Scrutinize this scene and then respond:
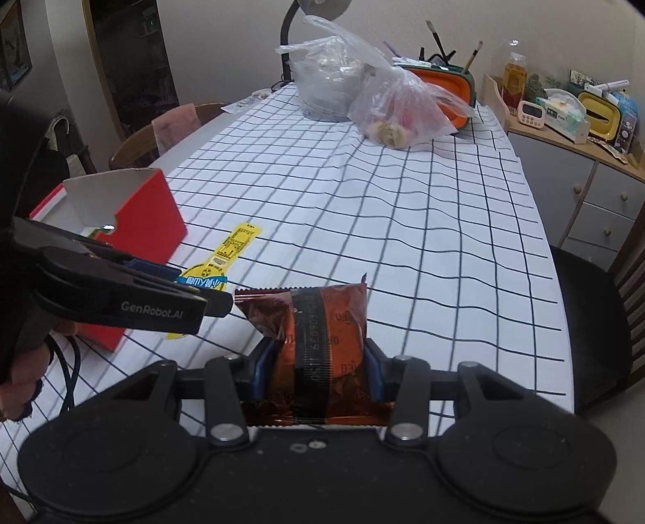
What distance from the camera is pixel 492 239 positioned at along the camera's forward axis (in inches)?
13.98

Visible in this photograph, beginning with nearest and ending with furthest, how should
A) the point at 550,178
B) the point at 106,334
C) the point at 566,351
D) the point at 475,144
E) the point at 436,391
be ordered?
the point at 436,391, the point at 566,351, the point at 106,334, the point at 475,144, the point at 550,178

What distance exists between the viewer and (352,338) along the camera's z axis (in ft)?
0.39

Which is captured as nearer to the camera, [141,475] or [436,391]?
[141,475]

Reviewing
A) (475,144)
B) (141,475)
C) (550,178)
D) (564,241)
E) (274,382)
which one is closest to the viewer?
(141,475)

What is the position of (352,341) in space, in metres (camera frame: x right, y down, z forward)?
(0.012, 0.031, 0.118)

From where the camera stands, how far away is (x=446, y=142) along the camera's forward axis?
0.55m

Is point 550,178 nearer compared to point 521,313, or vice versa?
point 521,313

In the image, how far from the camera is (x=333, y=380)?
0.11 m

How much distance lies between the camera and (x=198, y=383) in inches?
3.32

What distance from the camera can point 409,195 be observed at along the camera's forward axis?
427 millimetres

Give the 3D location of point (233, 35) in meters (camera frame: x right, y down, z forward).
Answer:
(-0.333, -0.862, 0.883)

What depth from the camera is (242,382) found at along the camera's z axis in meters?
0.09

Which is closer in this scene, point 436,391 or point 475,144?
point 436,391

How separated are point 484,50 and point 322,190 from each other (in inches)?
31.36

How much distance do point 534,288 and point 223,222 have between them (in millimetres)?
415

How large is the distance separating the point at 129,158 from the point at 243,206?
0.59 meters

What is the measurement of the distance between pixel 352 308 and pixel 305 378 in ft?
0.12

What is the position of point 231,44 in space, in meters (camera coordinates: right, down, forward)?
(-0.344, -0.839, 0.912)

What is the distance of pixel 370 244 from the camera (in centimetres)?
36.3

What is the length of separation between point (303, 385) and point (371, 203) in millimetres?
340

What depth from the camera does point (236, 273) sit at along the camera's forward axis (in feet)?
1.13

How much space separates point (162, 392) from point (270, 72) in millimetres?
1178
